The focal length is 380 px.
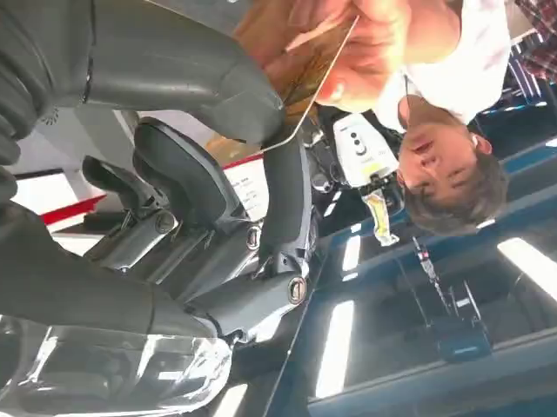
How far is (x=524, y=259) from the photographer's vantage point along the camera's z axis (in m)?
2.972

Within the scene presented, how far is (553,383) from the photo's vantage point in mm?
1890

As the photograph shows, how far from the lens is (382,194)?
77.16 inches

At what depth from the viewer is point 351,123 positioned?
6.214ft

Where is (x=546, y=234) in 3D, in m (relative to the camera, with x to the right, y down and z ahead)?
(2.385, 0.237, 3.347)

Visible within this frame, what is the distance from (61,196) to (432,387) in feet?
10.784

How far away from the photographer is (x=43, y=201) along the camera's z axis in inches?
125.68

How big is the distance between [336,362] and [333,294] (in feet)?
3.358

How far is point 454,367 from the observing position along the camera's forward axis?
1.940 metres

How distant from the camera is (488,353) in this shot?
1.899 meters

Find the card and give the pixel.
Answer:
(301,61)

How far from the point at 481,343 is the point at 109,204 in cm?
185.3

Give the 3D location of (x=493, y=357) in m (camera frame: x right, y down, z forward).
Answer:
(1.088, 0.758, 1.898)

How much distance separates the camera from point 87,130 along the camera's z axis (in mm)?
1234
